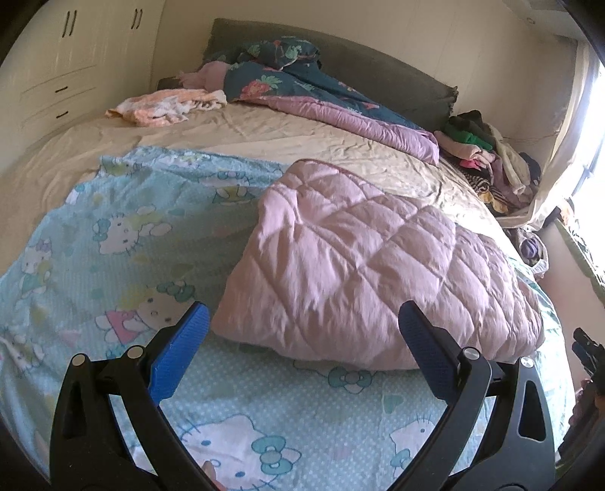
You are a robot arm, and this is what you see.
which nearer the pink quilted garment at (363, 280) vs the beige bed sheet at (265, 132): the pink quilted garment
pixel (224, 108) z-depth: 0.879 m
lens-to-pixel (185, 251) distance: 0.270 m
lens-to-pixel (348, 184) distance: 0.323 m
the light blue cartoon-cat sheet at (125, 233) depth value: 0.262 m
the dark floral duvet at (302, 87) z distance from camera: 0.969 m
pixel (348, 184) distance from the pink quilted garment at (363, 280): 0.172 m
